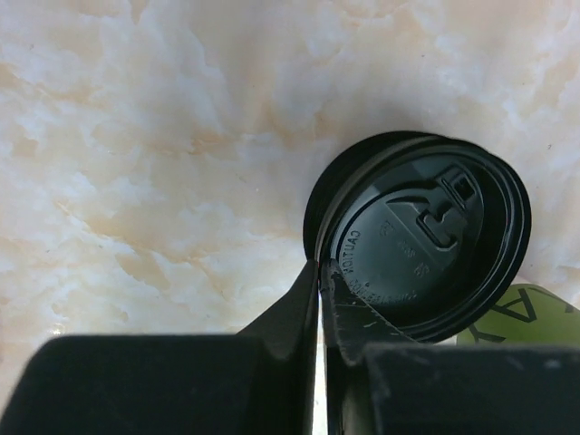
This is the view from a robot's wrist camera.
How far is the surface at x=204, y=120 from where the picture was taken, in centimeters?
Roughly 18 centimeters
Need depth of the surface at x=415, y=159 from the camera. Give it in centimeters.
Roughly 14 centimeters
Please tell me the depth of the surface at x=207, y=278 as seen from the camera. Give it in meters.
Roughly 0.21 meters
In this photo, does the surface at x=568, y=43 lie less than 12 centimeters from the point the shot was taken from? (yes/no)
No
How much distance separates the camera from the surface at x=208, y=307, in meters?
Roughly 0.22 meters
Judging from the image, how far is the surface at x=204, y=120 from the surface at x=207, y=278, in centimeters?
Roughly 8 centimeters
